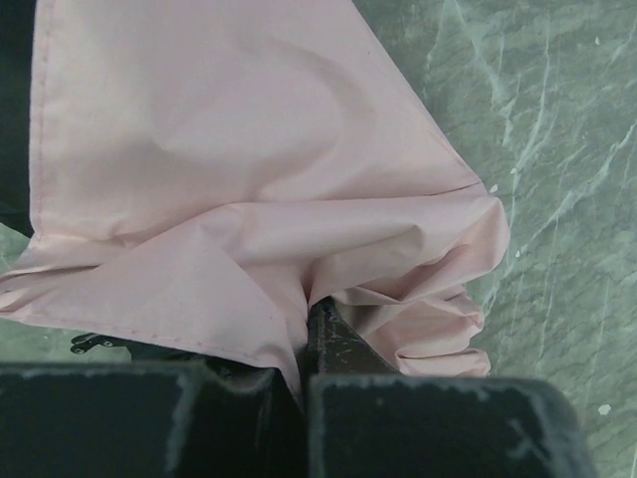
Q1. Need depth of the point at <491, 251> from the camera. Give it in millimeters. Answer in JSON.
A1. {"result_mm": 148}

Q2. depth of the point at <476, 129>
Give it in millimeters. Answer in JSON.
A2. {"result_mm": 207}

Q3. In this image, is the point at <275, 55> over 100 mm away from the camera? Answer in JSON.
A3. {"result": true}

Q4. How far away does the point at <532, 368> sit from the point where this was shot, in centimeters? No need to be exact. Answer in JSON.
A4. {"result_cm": 23}

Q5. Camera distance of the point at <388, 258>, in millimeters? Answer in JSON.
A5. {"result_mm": 137}

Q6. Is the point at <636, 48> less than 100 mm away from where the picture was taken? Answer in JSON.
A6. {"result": false}

